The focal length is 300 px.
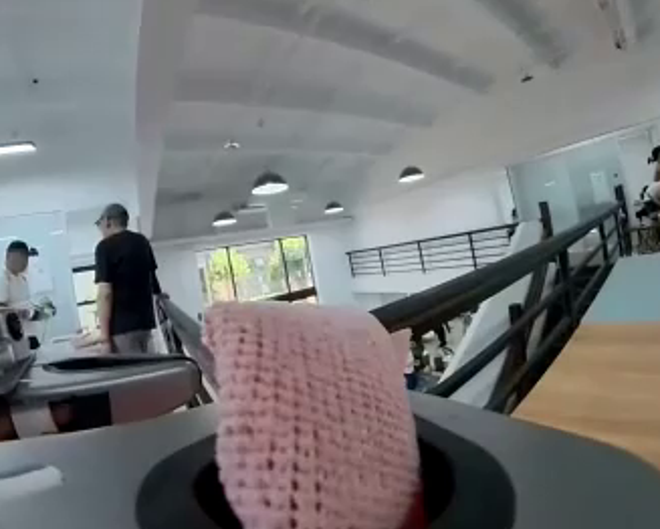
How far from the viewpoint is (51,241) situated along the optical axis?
3.664 metres

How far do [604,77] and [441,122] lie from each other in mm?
3155

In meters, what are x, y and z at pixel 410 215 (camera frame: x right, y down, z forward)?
(1.852, -1.113, 6.769)

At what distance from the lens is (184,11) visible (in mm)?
924

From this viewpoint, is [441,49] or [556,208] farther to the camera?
[556,208]

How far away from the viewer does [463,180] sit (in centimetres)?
574.5

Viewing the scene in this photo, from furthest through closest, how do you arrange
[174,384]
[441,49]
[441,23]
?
[441,49] > [441,23] > [174,384]

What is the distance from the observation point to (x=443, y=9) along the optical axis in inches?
108.49

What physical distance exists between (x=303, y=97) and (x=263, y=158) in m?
1.581

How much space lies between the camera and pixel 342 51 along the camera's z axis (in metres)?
3.409

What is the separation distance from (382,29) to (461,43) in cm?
127.7

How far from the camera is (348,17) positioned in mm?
2867

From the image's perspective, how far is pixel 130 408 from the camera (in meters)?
0.136

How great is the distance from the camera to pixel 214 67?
3.177 meters

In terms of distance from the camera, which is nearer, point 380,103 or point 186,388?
point 186,388

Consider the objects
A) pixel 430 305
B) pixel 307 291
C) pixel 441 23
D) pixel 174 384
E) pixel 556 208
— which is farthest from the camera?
pixel 307 291

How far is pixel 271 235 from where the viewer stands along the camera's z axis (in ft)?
22.311

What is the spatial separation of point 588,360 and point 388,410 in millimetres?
904

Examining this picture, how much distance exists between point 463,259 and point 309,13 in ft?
17.429

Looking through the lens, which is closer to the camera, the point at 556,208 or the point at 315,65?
the point at 315,65

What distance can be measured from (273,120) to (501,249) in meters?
4.854

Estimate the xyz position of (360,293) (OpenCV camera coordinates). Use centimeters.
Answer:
(75.4, 74.3, 763.6)

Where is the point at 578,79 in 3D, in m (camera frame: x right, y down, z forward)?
(4.016, -2.857, 3.509)
